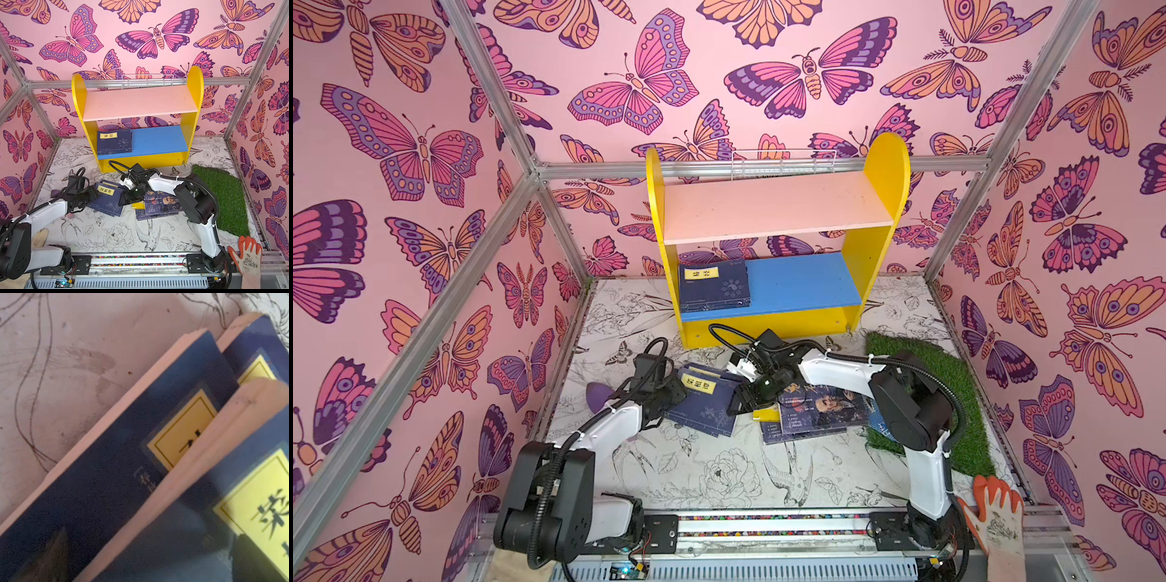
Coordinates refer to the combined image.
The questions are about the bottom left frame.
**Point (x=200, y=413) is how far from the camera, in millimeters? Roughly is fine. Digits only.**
110

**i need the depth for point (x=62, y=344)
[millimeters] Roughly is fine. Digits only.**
108

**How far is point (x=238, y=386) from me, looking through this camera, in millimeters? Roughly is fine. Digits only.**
112

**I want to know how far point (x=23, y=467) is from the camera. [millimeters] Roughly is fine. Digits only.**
111

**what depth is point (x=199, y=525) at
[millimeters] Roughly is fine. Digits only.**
100

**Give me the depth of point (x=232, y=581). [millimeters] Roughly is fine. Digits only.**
111

